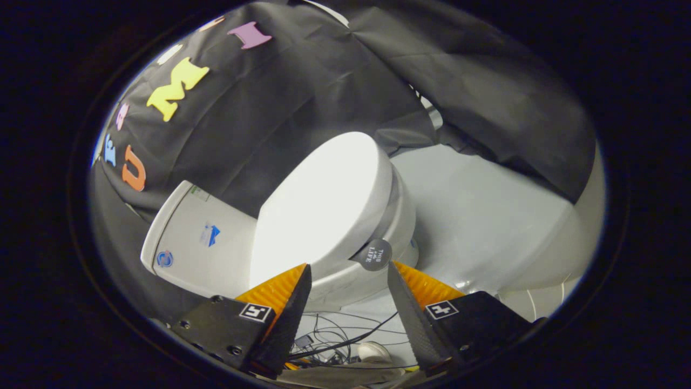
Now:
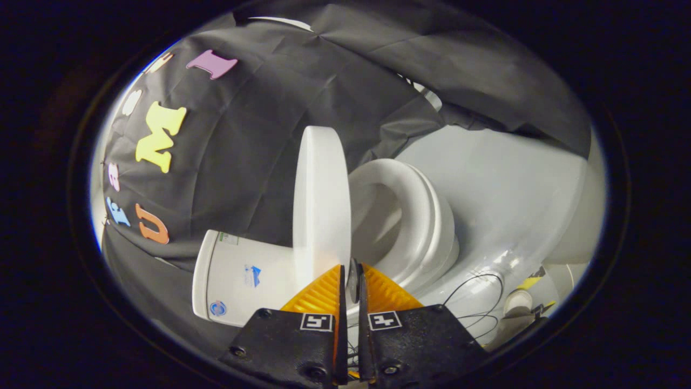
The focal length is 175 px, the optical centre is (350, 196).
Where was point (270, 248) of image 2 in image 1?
[237, 214]
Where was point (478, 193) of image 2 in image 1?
[447, 211]
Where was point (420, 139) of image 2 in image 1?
[410, 151]
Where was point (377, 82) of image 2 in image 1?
[388, 88]
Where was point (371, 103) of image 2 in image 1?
[375, 106]
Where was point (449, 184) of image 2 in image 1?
[424, 199]
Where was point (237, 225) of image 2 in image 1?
[214, 186]
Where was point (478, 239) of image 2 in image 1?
[435, 254]
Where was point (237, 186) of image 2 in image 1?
[225, 151]
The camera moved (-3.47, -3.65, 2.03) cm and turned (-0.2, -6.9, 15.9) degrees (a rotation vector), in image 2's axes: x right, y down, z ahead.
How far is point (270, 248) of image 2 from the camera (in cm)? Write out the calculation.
Same point in image 1: (237, 214)
Lens distortion: too large to triangulate
Depth ~ 54.4 cm
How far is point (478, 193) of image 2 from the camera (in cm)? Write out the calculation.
Same point in image 1: (447, 211)
Lens distortion: too large to triangulate
Depth ~ 49.4 cm
